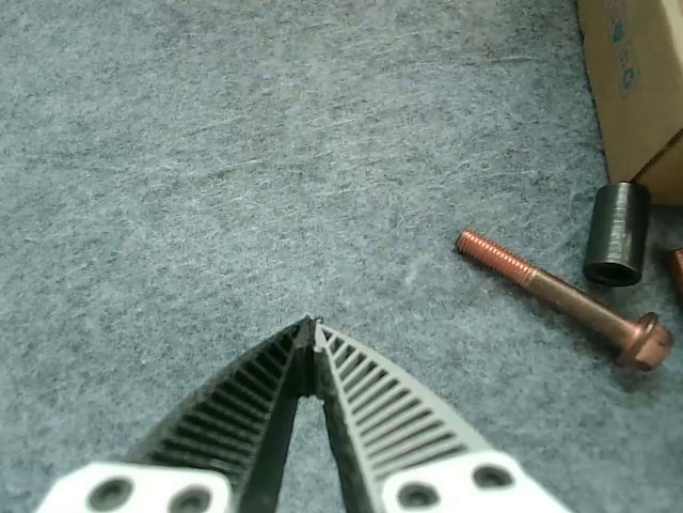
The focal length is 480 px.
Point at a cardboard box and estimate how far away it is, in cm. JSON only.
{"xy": [630, 86], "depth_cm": 17.7}
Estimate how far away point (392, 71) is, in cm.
22.0
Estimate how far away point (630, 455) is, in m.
0.150
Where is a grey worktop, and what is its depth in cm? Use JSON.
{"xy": [213, 159], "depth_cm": 20.5}
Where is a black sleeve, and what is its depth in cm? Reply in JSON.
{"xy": [617, 233], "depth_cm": 16.7}
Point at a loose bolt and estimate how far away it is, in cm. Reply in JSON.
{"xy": [556, 294], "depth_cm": 16.4}
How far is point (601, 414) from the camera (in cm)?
15.6
